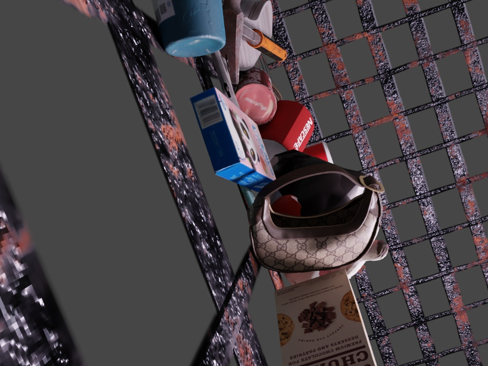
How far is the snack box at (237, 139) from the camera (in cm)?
54.0
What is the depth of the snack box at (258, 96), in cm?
80.6
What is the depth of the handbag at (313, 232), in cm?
55.2
